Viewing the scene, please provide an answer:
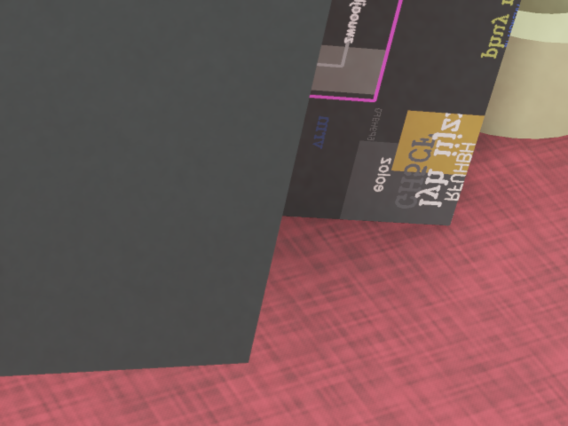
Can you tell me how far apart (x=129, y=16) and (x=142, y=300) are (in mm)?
88

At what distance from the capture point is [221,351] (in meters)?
0.449

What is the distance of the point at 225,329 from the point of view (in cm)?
44.4

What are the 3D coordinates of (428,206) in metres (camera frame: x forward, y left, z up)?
(0.631, -0.054, 0.002)

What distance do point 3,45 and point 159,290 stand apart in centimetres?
8.8

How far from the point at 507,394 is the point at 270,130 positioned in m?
0.209

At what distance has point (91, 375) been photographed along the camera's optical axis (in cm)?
55.0

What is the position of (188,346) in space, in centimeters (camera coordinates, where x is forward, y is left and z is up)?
(44.5, 2.5, -3.5)

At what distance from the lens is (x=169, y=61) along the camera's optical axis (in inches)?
14.98

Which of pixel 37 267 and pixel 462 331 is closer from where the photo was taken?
pixel 37 267

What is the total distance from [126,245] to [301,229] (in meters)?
0.213

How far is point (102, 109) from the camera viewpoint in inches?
15.16

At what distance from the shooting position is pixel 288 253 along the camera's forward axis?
2.009 ft

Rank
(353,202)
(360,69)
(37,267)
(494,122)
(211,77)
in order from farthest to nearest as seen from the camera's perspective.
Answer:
(494,122) → (353,202) → (360,69) → (37,267) → (211,77)

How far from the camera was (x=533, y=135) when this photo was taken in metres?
0.690

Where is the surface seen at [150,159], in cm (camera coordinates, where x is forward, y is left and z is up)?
(39.9, 3.1, 1.3)

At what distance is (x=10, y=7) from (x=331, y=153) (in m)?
0.260

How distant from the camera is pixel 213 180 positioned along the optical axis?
40.8cm

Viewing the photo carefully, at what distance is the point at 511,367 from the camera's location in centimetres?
58.7

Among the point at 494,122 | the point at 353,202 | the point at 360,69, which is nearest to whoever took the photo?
the point at 360,69

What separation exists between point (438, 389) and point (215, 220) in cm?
18.1

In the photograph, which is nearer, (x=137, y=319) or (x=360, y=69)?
(x=137, y=319)

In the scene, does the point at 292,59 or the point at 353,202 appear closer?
the point at 292,59
